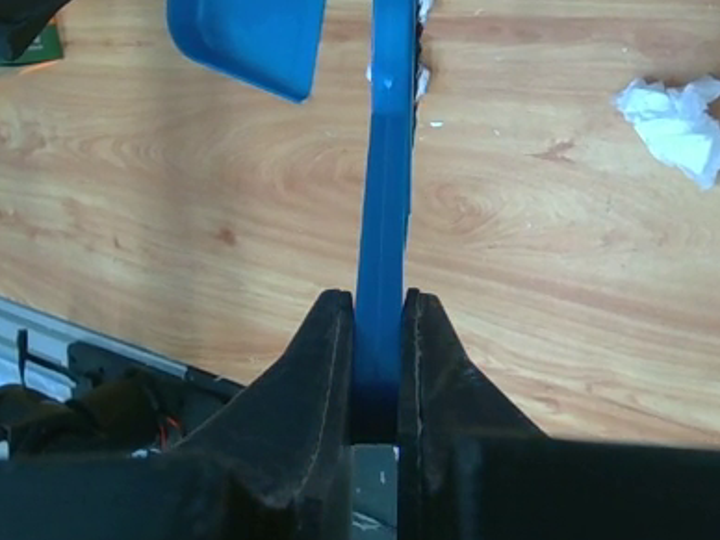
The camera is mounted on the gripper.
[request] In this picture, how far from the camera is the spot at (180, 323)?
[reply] It's 63.9 cm away.
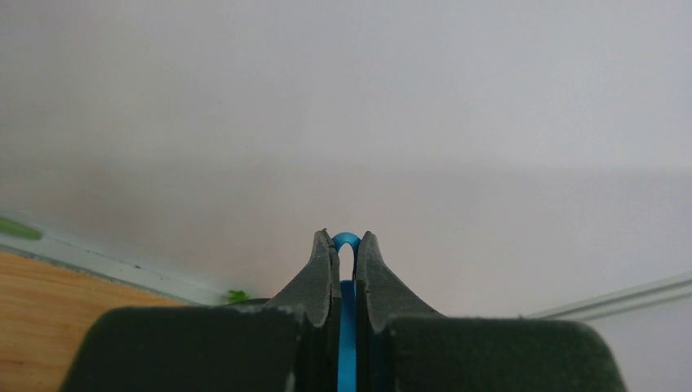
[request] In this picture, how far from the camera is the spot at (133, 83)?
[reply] It's 24.8 cm away.
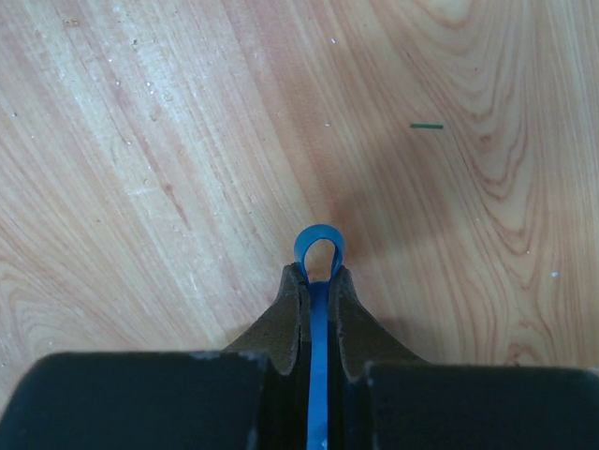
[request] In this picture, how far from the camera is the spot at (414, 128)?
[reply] It's 15.7 cm away.
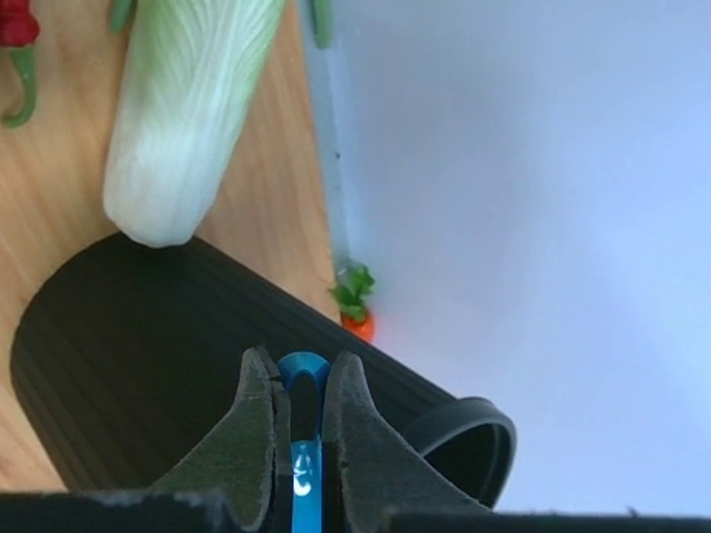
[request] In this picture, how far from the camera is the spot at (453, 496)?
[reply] It's 7.6 cm away.
